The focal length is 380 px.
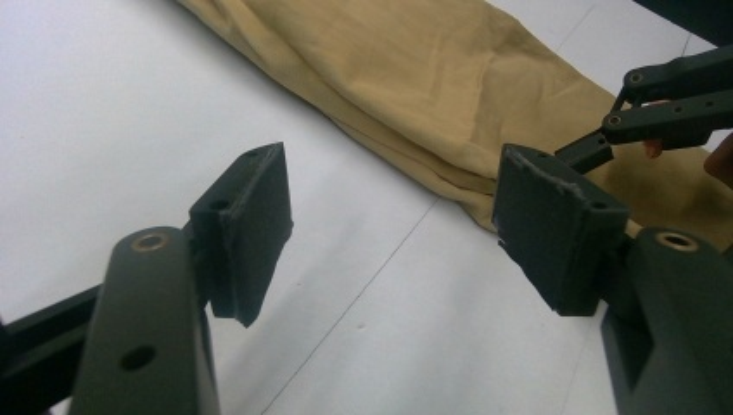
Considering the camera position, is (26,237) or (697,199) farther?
(697,199)

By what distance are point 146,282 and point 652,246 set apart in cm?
9.2

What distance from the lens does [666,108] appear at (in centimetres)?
16.8

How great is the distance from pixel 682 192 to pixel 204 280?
27.2 centimetres

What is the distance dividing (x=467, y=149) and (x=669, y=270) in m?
0.133

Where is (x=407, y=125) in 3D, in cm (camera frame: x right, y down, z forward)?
(2.0, -4.2, 19.0)

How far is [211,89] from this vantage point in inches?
7.63

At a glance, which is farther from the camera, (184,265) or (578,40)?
(578,40)

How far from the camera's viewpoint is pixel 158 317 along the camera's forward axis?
5.7 cm

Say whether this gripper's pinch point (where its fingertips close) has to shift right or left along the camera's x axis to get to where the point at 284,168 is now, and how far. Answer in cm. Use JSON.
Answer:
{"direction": "left", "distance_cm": 2.9}

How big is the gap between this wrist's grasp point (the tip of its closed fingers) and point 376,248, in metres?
0.066

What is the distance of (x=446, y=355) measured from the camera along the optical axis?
0.152 meters

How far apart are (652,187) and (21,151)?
0.324m

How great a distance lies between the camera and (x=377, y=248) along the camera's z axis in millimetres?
170

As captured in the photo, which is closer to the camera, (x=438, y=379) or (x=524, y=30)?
(x=438, y=379)

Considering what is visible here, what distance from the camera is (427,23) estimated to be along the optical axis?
0.843 ft

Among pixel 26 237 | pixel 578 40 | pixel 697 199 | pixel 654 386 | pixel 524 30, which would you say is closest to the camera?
pixel 654 386

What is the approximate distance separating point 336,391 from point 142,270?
9.2 cm

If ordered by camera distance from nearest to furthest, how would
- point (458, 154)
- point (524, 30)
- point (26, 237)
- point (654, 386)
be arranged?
point (654, 386)
point (26, 237)
point (458, 154)
point (524, 30)

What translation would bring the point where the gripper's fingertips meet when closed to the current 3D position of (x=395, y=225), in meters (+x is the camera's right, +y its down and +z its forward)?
(0.009, 0.013, 0.071)

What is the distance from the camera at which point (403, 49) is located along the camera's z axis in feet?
0.781

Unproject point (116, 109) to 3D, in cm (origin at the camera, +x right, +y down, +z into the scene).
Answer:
(-11.7, -4.6, 17.4)

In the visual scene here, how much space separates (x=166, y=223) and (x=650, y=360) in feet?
0.516

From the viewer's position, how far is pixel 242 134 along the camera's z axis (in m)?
0.184

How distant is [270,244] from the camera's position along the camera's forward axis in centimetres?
9.7

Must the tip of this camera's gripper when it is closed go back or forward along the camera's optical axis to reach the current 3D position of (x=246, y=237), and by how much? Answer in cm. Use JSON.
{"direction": "back", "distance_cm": 2.7}

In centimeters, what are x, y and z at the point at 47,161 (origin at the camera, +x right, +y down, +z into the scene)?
(-13.1, -1.9, 15.3)
